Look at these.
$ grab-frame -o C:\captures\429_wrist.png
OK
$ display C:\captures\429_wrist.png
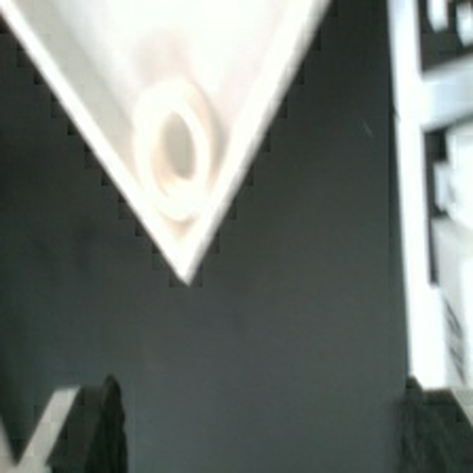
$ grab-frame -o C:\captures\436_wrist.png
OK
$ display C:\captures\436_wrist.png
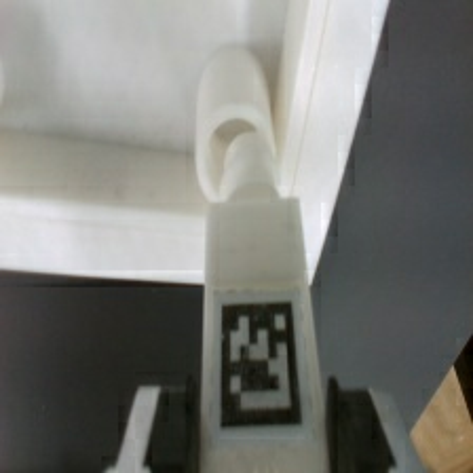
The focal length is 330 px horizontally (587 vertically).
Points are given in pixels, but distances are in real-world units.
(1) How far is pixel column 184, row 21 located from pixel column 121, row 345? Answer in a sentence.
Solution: The straight-line distance between pixel column 184, row 21 and pixel column 121, row 345 is 144 mm.
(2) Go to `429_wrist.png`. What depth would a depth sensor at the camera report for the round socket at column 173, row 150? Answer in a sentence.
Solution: The distance between the lens and the round socket at column 173, row 150 is 179 mm.
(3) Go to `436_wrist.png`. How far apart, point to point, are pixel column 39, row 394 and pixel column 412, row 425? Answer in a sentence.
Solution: Measured point to point, pixel column 39, row 394 and pixel column 412, row 425 are 319 mm apart.
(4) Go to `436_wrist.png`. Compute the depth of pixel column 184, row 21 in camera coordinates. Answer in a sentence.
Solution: The camera sees pixel column 184, row 21 at a depth of 139 mm.
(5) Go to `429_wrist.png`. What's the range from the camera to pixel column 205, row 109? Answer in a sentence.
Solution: The distance from the camera to pixel column 205, row 109 is 172 mm.
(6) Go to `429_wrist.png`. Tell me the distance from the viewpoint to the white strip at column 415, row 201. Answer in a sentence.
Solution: The distance from the camera to the white strip at column 415, row 201 comes out to 171 mm.
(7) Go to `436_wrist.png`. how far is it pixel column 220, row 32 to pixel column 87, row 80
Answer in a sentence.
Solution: The vector from pixel column 220, row 32 to pixel column 87, row 80 has a length of 60 mm.
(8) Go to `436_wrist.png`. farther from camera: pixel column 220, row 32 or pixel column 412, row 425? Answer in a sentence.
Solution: Of pixel column 220, row 32 and pixel column 412, row 425, the more remote from the camera is pixel column 412, row 425.
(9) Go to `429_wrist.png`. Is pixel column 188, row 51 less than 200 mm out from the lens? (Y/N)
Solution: Y
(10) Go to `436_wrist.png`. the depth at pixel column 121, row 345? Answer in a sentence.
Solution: The camera is separated from pixel column 121, row 345 by 231 mm.
